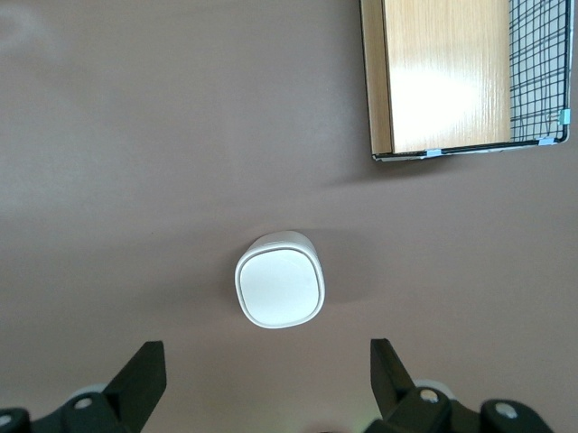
How far ahead of the fingertips, along the gripper's axis, is the wooden box located at column 449, row 77?
(A) 216 millimetres
(B) 141 millimetres
(C) 504 millimetres
(D) 330 millimetres
(D) 330 millimetres

The wooden box located at column 449, row 77: left or right of the hand?
(A) right
(B) left
(A) right

How far away along the pointing direction is the trash can located at column 280, row 280 from the gripper fingertips?
(A) 689 millimetres
(B) 1304 millimetres
(C) 364 millimetres
(D) 2467 millimetres
(C) 364 millimetres

Up-down offset from the TCP line to the wooden box located at column 449, row 77, per the wrist camera?
(A) 198 millimetres down
(B) 198 millimetres up
(B) 198 millimetres up

